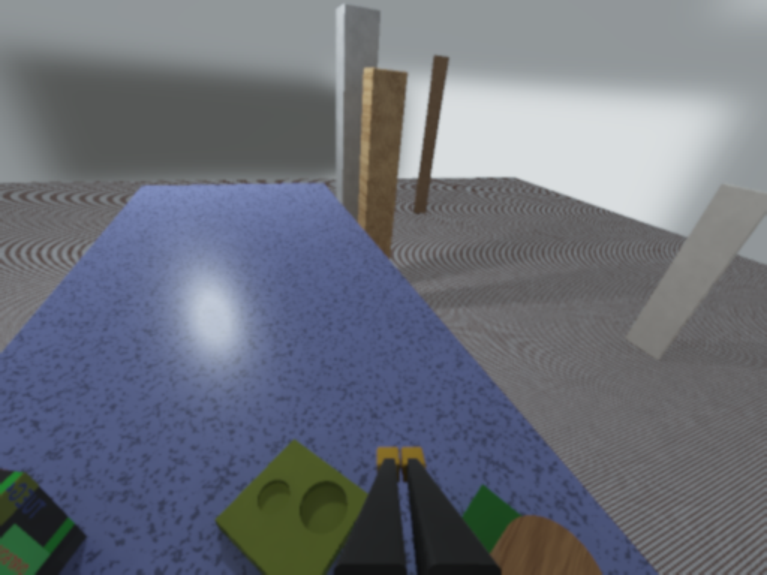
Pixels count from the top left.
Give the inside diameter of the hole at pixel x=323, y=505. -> 4 centimetres.
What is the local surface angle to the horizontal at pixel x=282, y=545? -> 0°.
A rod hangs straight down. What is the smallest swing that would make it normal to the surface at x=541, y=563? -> 0°.
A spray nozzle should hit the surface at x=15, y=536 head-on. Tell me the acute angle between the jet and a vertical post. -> 90°.
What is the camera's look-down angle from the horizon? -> 32°.
